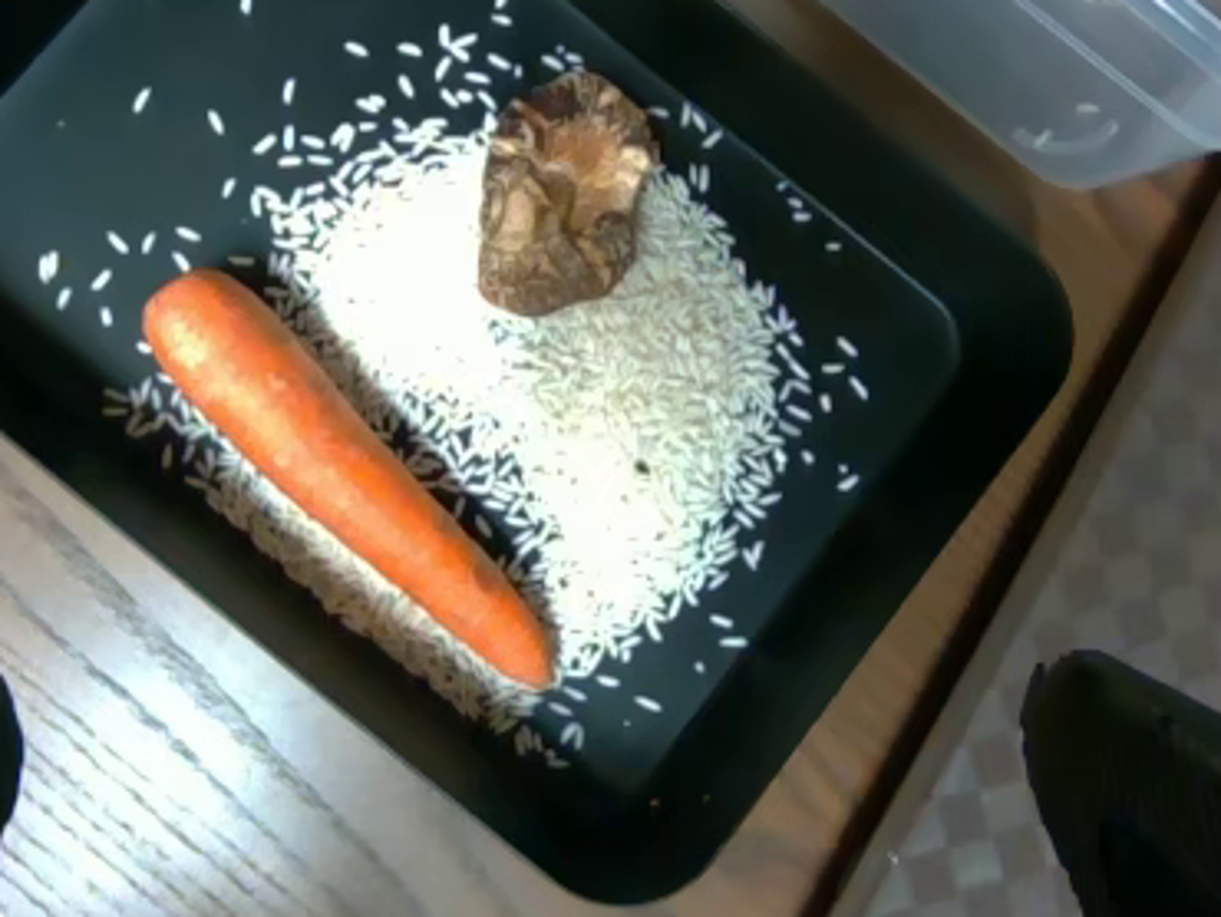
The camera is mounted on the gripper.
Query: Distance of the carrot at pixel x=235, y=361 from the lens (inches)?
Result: 10.0
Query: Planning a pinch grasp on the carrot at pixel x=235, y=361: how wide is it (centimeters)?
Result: 2.4
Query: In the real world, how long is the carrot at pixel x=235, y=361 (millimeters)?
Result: 129
